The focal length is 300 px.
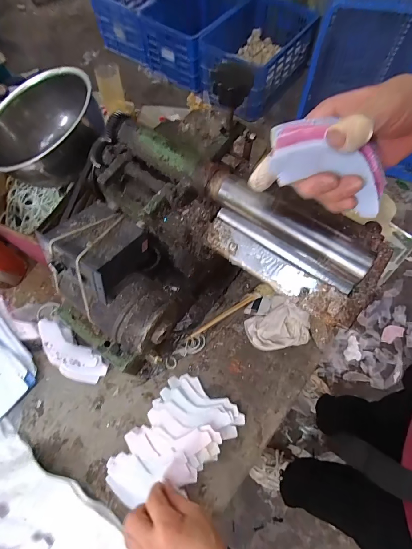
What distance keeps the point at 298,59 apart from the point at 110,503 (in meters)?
1.923

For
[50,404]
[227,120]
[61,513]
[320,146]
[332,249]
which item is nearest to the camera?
[320,146]

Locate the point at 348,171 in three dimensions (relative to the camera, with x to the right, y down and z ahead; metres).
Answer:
(0.113, -0.082, 0.238)

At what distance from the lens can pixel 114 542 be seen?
0.394 m

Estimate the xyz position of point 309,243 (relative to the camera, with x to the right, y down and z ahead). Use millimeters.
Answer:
(101, -30, 291)

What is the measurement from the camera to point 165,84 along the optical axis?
1.737 meters

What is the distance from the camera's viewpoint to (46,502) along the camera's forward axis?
0.409 m

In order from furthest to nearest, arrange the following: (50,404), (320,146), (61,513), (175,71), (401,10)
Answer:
1. (175,71)
2. (401,10)
3. (50,404)
4. (61,513)
5. (320,146)

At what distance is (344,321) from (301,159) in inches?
6.34

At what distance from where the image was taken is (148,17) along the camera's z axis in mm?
1522

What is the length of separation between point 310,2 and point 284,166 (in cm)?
199.6

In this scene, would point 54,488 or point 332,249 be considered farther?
point 54,488

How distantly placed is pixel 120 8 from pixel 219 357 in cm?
197.8

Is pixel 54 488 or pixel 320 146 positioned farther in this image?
pixel 54 488

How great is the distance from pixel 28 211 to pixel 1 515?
438 millimetres

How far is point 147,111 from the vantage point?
4.114 ft

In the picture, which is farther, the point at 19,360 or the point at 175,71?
the point at 175,71

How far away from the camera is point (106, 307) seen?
36.2 centimetres

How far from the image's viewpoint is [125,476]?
42.6 cm

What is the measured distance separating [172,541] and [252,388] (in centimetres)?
21.7

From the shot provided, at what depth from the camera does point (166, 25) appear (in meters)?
1.523

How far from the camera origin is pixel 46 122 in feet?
1.641

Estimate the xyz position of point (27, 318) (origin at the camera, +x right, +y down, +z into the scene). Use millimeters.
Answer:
(-315, 78, 528)
